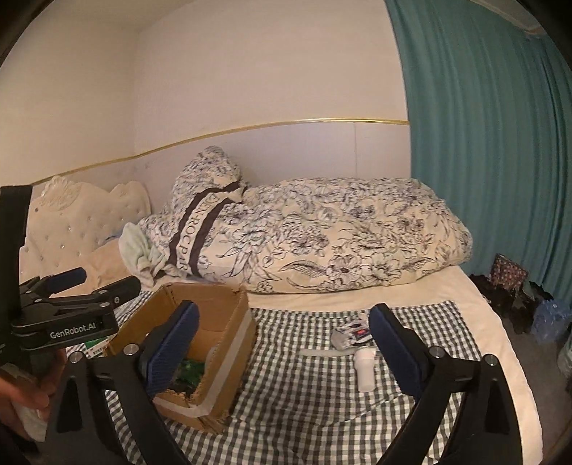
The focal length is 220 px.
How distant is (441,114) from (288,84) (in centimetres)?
96.7

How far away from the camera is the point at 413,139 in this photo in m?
1.098

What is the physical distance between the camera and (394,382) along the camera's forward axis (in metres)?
0.331

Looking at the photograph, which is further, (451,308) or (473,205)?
(473,205)

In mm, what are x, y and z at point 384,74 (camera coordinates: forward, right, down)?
(975, 574, -933)

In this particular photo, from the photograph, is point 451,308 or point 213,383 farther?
point 451,308

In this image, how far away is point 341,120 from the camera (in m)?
1.151

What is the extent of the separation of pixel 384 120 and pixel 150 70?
186.4 centimetres

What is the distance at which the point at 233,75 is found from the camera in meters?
1.182

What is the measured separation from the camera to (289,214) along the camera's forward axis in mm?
759

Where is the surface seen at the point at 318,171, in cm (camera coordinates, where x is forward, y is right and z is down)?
(128.6, 19.2, -36.2)

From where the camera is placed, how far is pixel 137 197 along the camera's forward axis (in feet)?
4.976

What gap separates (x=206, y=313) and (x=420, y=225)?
0.721m

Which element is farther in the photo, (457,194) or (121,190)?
(121,190)

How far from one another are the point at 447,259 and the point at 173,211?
3.639ft

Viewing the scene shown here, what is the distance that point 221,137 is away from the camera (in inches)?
52.92

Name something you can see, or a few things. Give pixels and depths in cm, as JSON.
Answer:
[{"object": "white bottle", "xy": [365, 370], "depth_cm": 35.3}]

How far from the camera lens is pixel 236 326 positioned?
37.5cm
